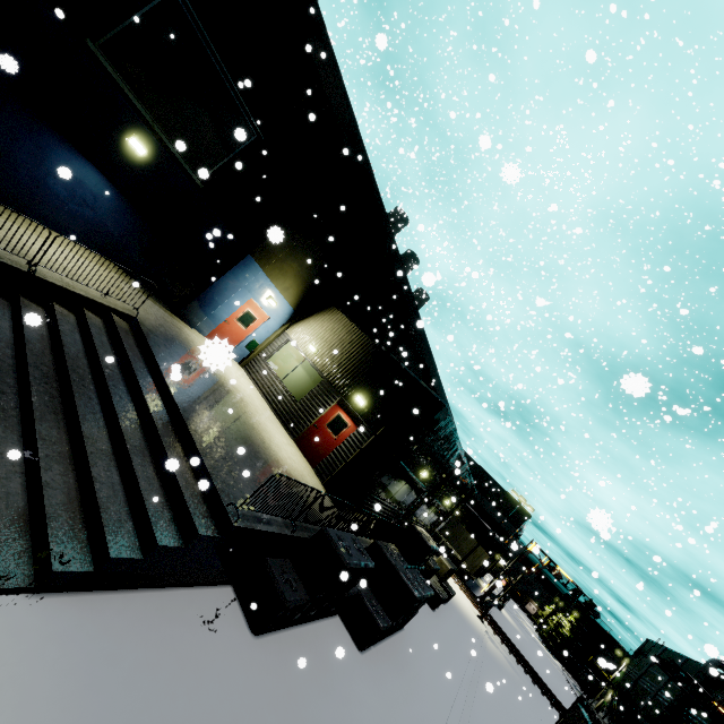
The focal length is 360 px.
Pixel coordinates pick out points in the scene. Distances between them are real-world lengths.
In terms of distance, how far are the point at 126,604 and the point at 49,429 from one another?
9.33 ft

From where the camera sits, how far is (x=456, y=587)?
32.5 metres

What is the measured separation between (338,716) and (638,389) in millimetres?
8134

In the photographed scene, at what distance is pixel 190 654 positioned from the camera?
5.14m

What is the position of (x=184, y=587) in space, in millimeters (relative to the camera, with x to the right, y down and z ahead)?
(-2921, 3724, 5973)

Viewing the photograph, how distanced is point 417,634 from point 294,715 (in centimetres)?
1009

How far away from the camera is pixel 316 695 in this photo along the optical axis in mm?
6695

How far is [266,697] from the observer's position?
569 centimetres

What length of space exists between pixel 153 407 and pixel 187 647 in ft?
13.3

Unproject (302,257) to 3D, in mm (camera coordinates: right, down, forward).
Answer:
(-2510, -4422, 15297)

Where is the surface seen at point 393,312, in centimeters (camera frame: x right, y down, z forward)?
(184, -291, 2139)

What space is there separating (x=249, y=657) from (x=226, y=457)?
343cm

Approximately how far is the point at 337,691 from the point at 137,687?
4684 millimetres

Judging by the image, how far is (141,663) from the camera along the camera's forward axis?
4.49 metres

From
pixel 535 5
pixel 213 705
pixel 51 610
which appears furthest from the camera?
pixel 535 5

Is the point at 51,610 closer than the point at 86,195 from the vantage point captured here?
Yes

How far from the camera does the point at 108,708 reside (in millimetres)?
3836

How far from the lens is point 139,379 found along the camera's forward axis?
7523 millimetres

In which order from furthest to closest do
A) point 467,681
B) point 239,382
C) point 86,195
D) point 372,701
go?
point 467,681
point 239,382
point 86,195
point 372,701

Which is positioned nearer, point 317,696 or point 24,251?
point 317,696

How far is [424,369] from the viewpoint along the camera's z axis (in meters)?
27.8

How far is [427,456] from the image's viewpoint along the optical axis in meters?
15.2

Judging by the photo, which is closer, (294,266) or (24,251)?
(24,251)
